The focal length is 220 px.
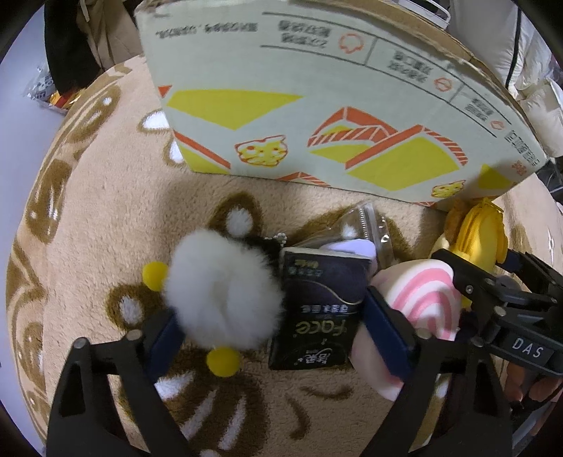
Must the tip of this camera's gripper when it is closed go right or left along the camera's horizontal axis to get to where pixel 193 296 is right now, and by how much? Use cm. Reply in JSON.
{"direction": "left", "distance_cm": 3.3}

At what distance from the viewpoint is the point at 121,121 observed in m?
0.151

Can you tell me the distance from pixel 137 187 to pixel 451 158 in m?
0.201

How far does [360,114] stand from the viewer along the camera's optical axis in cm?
7.7

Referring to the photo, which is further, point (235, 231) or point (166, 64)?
point (235, 231)

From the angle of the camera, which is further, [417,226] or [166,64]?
[417,226]

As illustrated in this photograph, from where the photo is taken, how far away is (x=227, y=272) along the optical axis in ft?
0.257

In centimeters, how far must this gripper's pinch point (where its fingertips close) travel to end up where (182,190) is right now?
8.7

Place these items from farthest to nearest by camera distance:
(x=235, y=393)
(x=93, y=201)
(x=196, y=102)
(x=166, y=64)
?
(x=93, y=201)
(x=235, y=393)
(x=196, y=102)
(x=166, y=64)

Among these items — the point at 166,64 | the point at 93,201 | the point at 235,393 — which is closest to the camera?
the point at 166,64

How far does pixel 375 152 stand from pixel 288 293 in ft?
0.270

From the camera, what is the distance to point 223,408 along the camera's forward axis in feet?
0.325

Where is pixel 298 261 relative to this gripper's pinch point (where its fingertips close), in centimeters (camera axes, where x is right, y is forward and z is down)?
(0.9, -3.6, -2.0)

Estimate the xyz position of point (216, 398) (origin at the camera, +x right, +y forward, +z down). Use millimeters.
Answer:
(-38, 100, 105)

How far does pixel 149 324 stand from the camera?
0.072m

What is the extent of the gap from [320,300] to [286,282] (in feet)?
0.058

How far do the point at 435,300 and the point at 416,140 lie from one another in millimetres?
77

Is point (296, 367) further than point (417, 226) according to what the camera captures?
No

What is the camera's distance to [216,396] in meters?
0.101

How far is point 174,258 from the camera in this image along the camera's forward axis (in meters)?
0.082

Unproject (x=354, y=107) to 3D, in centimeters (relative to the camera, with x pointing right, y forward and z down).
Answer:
(3.1, 7.4, -4.9)

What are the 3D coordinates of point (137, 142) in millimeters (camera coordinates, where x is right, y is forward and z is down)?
(-117, 142, -72)

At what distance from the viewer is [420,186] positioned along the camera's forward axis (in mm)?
119

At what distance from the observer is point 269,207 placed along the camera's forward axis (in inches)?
5.30

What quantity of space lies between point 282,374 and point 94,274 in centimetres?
14.4

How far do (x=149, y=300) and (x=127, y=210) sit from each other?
65 millimetres

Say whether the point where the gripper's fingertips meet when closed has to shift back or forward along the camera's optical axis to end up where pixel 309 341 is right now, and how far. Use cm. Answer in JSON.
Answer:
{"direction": "back", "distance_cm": 3.6}
